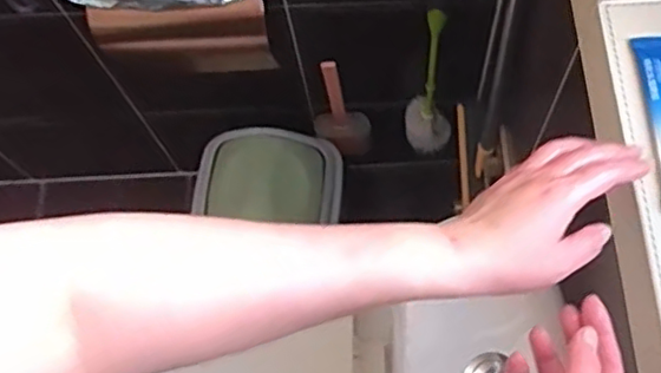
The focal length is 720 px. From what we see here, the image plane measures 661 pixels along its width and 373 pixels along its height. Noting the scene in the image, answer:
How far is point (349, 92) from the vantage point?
1264 mm

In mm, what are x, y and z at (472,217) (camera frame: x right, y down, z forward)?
(89, 20, 443)

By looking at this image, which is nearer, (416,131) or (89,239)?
(89,239)

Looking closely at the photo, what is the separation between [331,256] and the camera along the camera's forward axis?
0.41 m

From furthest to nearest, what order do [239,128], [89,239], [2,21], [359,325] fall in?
[239,128] > [2,21] > [359,325] > [89,239]

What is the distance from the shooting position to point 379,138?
1357 millimetres

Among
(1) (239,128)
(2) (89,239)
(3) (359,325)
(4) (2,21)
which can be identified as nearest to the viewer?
(2) (89,239)

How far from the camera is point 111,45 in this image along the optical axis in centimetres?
95.0

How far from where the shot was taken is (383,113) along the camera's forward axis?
4.316 feet

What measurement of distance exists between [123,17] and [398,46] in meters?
0.45

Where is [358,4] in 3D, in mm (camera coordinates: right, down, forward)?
(42, -263, 1043)

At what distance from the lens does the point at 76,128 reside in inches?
51.72

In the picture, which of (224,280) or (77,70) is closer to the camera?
(224,280)

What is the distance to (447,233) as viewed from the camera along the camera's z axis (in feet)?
1.42

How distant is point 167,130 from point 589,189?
0.93 m

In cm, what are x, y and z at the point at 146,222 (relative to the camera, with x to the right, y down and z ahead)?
(-9.7, 1.9, 40.5)

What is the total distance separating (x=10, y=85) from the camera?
1.23 meters

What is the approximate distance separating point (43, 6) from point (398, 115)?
0.59 metres

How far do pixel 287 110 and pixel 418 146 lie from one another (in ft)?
0.79

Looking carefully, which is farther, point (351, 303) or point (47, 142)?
point (47, 142)

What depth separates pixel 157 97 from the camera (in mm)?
1206

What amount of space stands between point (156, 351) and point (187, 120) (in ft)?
2.93

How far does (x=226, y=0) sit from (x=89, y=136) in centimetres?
57.8
